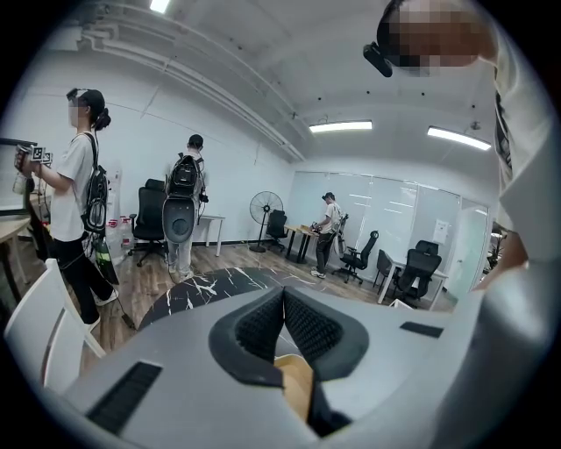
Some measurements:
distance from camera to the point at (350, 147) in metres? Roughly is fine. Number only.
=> 2.9
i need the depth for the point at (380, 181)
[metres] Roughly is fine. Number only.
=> 2.5
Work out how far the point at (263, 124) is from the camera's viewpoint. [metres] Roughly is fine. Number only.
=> 2.3
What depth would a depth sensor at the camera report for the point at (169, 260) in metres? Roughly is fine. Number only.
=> 1.3
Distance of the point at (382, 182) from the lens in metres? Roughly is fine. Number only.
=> 2.5
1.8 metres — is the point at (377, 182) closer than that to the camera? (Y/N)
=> N
